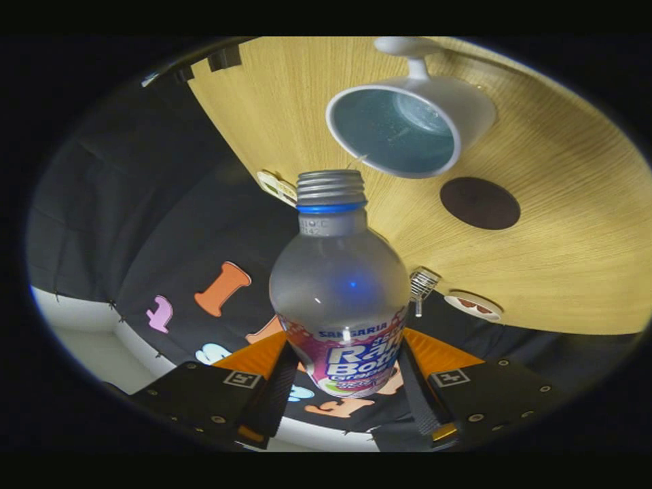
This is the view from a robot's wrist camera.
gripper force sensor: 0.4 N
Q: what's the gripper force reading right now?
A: 0.4 N
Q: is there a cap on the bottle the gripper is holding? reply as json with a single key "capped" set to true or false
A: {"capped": false}
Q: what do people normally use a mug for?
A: it's normally used for drinking things like coffee or tea.
Q: Verify: the spot at pixel column 459, row 221 has smaller depth from the camera than the spot at pixel column 333, row 185. (Y/N)
A: N
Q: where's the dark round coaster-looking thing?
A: it's on the wooden surface, next to the mug.
Q: In the actual world, the spot at pixel column 472, row 157 is how far from the bottle located at column 340, row 299, in centimeters? Roughly is fine.
A: 15 cm
